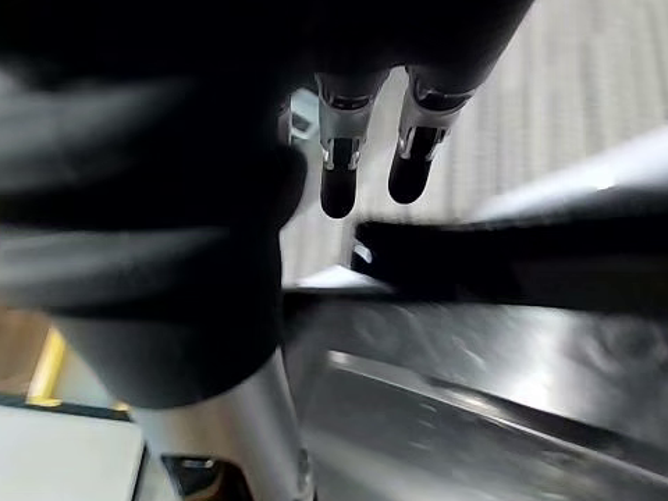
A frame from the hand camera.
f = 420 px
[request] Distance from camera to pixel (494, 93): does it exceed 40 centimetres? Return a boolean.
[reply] true
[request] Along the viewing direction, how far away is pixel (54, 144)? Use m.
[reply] about 0.043 metres
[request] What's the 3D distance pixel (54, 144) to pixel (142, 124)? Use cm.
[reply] about 1.0 centimetres
